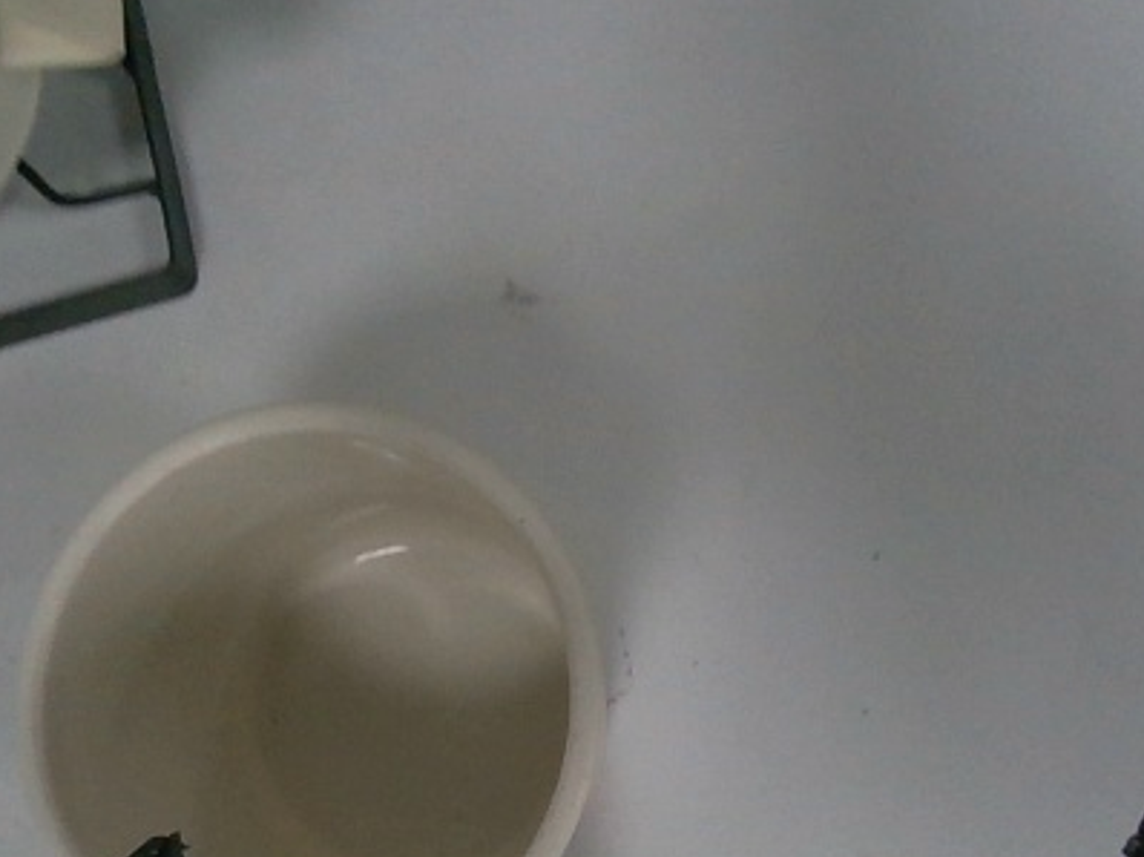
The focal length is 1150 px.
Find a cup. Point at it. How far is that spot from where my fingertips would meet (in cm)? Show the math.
Where the fingertips would meet: pixel (606, 843), depth ≈ 10.0 cm
Cup: pixel (314, 645), depth ≈ 26.5 cm
Forward = object depth - fingertip depth = 26.5 - 10.0 = 16.5 cm
Right of the fingertips ≈ -5.4 cm
Down from the fingertips ≈ -0.9 cm
Straight-line distance = sqrt(forward^2 + right^2 + down^2) = sqrt(16.5^2 + (-5.4)^2 + (-0.9)^2) = 17.4 cm
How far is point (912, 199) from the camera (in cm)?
26.1
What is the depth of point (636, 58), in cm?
27.3
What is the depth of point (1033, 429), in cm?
25.2
